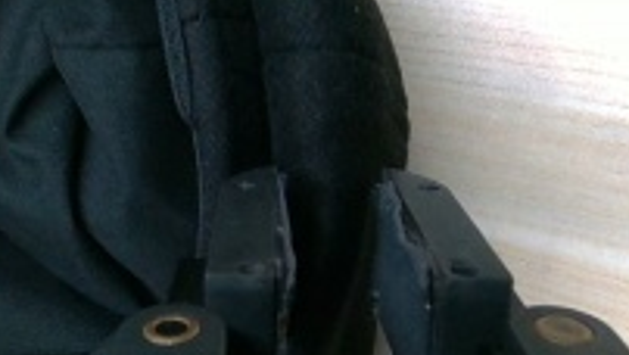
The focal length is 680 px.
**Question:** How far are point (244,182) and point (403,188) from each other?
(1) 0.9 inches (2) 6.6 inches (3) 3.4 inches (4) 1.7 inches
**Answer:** (1) 0.9 inches

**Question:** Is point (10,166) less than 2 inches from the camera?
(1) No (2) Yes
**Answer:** (1) No

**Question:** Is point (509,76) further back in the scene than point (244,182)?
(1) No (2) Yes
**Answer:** (2) Yes

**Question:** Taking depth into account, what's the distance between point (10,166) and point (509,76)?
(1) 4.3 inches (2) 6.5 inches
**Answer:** (1) 4.3 inches

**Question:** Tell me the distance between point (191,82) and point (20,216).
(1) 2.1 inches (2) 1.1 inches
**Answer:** (1) 2.1 inches

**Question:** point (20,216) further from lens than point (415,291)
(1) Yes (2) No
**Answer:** (1) Yes

